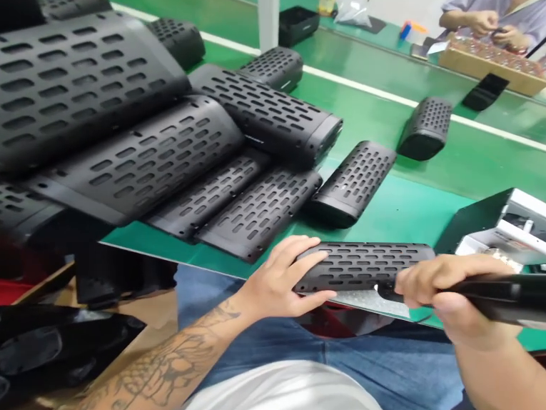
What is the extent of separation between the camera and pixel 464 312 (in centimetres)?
11.3

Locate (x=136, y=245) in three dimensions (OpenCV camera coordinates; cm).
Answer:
(-21.7, 9.0, 43.6)

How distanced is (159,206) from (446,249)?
20.09 inches

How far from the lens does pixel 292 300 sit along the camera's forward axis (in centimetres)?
29.1

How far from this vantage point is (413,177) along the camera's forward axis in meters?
0.520

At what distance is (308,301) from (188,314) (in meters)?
0.273

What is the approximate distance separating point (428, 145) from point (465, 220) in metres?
0.257

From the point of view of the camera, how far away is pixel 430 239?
0.416 meters

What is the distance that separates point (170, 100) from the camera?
1.033ft

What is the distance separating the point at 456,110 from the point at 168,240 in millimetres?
1096

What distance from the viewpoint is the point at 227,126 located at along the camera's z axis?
34.0cm

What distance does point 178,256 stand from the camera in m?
0.420

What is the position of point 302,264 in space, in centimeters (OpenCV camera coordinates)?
(3.9, 10.1, 28.2)

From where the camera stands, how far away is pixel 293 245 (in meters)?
0.313

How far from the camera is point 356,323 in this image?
0.915 meters

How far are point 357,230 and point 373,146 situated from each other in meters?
0.226

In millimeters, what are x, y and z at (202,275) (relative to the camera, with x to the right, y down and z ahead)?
(-131, 185, 479)

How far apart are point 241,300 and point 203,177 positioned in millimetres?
239
